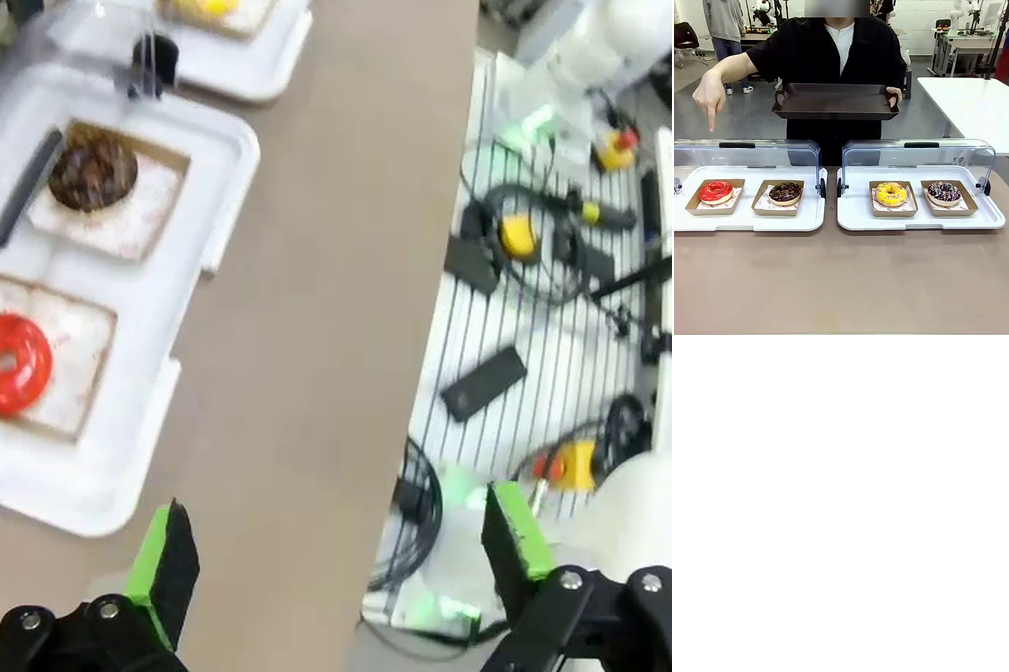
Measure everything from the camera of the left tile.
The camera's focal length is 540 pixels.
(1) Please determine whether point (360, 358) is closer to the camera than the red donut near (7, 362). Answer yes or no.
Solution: No.
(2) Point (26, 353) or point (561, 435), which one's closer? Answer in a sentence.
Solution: It's point (26, 353).
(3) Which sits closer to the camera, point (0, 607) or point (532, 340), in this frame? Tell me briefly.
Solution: Going with point (0, 607).
